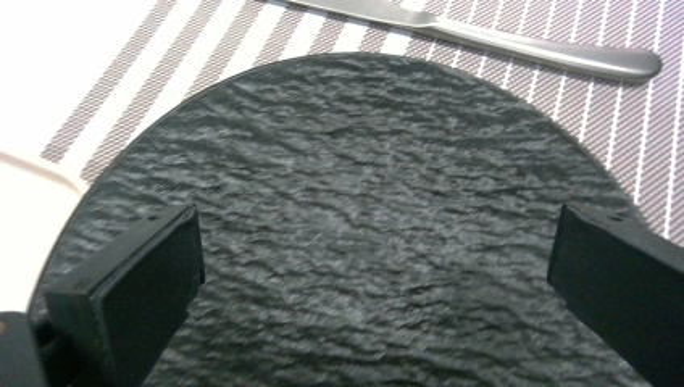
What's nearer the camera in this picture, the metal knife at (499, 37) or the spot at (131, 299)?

The spot at (131, 299)

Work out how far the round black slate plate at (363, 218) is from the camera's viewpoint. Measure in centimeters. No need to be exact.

13 cm

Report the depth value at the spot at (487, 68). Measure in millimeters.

168 mm

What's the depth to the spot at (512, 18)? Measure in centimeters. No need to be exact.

18 cm

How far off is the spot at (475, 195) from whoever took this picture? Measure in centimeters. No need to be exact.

13 cm

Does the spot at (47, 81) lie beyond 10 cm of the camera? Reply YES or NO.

YES

